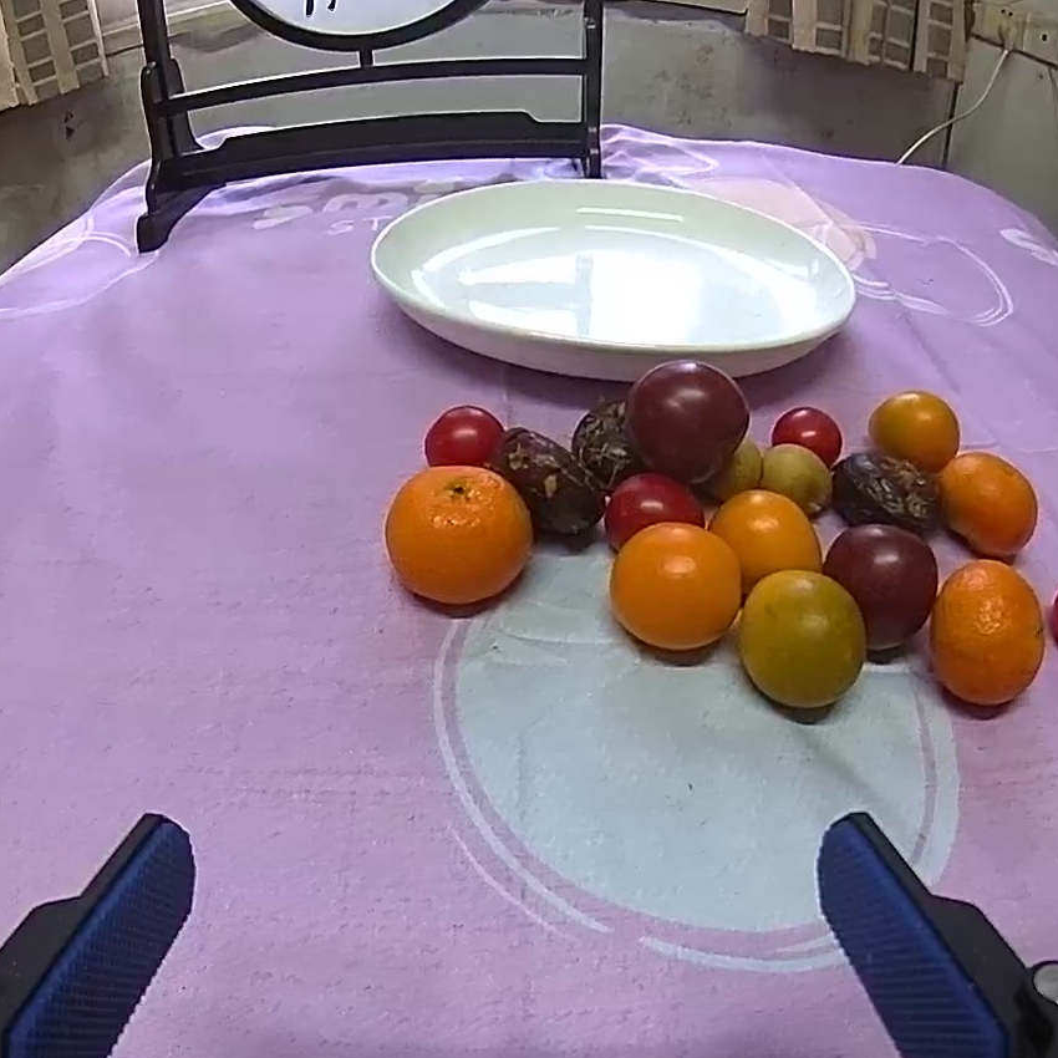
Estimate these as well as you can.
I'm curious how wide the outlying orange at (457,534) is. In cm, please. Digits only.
4.7
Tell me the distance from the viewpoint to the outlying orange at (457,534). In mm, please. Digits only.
227
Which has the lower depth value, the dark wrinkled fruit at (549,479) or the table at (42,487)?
dark wrinkled fruit
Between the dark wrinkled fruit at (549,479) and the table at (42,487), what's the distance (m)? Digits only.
0.228
